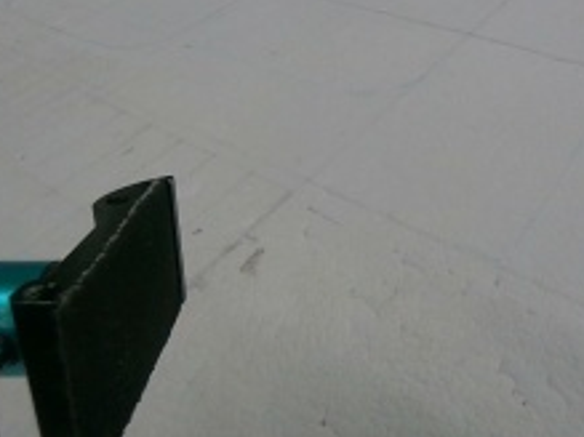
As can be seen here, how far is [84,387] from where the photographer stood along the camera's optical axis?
0.236ft

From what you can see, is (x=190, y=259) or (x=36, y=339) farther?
(x=190, y=259)

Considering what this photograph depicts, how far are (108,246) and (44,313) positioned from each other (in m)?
0.014

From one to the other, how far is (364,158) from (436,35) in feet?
0.324

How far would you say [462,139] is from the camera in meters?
0.214

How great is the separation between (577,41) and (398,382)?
0.631 feet

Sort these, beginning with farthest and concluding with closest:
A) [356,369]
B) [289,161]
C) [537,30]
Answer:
[537,30] → [289,161] → [356,369]

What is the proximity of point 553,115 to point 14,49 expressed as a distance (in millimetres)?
276

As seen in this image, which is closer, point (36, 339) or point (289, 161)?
point (36, 339)

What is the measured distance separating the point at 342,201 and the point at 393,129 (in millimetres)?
45

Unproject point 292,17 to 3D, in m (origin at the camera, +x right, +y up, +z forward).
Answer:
(0.000, 0.108, 0.306)

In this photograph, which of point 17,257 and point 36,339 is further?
point 17,257

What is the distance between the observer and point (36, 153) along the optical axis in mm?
244

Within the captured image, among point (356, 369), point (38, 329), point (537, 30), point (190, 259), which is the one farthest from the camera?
point (537, 30)

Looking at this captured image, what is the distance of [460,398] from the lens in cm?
14.4

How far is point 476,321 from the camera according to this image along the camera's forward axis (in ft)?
0.520

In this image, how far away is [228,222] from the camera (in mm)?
200

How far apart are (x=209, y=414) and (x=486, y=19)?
22.9 centimetres

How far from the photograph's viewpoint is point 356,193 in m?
0.201

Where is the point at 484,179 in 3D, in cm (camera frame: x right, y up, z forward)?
(6.7, 1.4, 19.8)

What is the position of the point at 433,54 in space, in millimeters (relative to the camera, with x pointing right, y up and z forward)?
(66, 76, 262)

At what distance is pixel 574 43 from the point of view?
253mm

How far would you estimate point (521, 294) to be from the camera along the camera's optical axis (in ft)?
0.532
